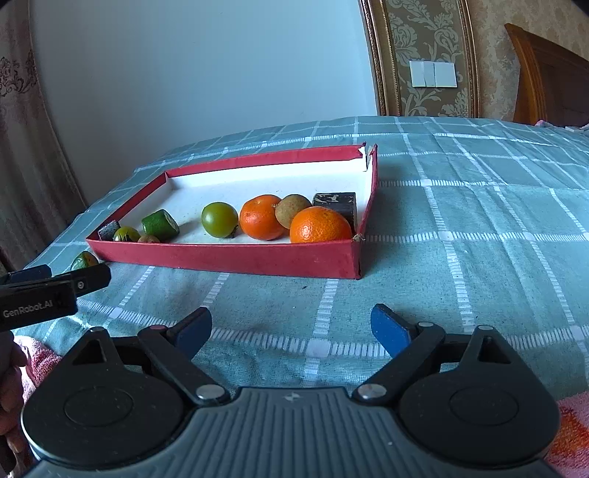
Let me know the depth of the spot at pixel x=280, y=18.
As far as I can tell, the spot at pixel x=280, y=18 is 641 mm from the camera.

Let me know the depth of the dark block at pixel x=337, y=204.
As far as I can tell, the dark block at pixel x=337, y=204 is 214 mm from the camera.

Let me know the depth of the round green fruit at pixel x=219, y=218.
As far as I can tell, the round green fruit at pixel x=219, y=218 is 250 mm from the camera.

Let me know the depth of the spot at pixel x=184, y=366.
As far as I can tell, the spot at pixel x=184, y=366 is 66 mm from the camera.

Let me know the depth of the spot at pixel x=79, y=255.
As far as I can tell, the spot at pixel x=79, y=255 is 255 mm from the camera.

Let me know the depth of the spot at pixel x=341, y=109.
As far as I can tell, the spot at pixel x=341, y=109 is 816 mm from the camera.

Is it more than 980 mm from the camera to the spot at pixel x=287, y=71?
No.

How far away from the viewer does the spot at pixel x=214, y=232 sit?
The photo places the spot at pixel x=214, y=232 at a depth of 254 mm.

